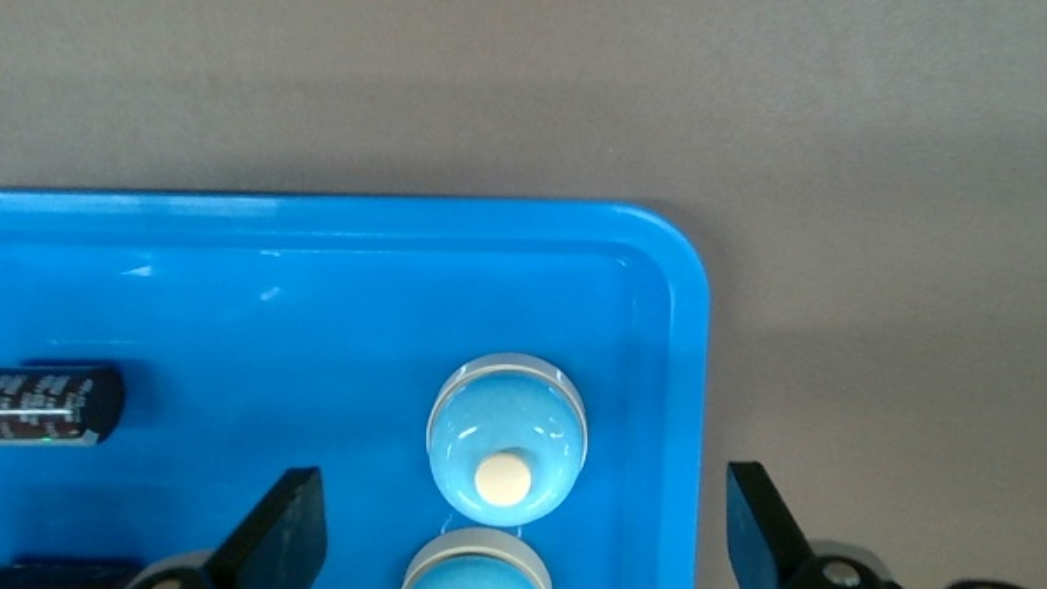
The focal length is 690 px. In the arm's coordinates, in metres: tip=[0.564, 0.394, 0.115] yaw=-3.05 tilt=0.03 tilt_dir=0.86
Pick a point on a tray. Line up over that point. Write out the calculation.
Tray: pixel (285, 331)
Spot straight below the gripper: (545, 338)
Offset right in the picture: about -0.104 m
Offset up in the picture: about 0.005 m
Picture right, in the arm's axes = (cos(yaw), sin(yaw)) = (cos(-3.05), sin(-3.05)) = (-0.996, -0.091)
Picture up, in the arm's axes = (-sin(yaw), cos(yaw)) = (0.091, -0.996)
Move = offset right * picture right + offset up * picture up = -0.104 * (-0.996, -0.091) + 0.005 * (0.091, -0.996) = (0.104, 0.004) m
New position = tip + move = (0.564, 0.394) + (0.104, 0.004) = (0.668, 0.398) m
Length of the move = sqrt(0.104^2 + 0.004^2) = 0.104 m
Lined up before moving (within 0.02 m)? 0.104 >= 0.02, so no
